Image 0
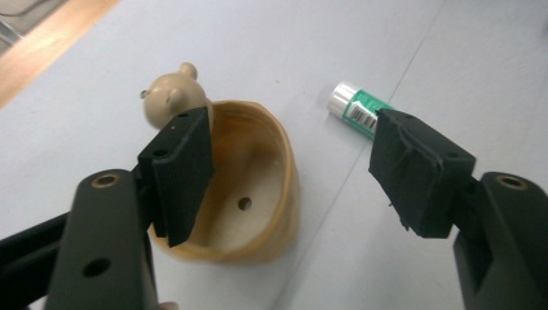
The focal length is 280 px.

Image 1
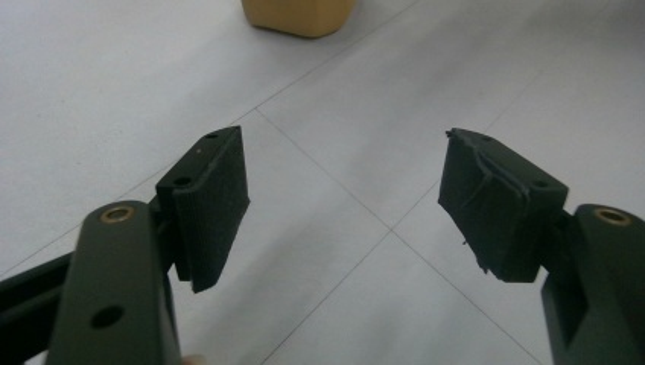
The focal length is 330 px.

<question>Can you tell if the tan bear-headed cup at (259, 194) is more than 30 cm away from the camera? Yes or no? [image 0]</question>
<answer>No.</answer>
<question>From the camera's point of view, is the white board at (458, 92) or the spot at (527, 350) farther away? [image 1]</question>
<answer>The white board at (458, 92).</answer>
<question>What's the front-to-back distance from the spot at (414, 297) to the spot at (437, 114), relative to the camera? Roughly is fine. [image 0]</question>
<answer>4 cm.</answer>
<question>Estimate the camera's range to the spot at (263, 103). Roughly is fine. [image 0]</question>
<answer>23 cm.</answer>
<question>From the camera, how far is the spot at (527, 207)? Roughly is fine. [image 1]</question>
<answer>8 cm.</answer>
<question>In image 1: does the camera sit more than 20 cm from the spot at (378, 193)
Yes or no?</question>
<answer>No.</answer>
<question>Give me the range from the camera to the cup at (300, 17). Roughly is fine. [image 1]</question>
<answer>18 cm.</answer>
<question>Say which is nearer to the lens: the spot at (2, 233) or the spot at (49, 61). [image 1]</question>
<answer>The spot at (2, 233).</answer>
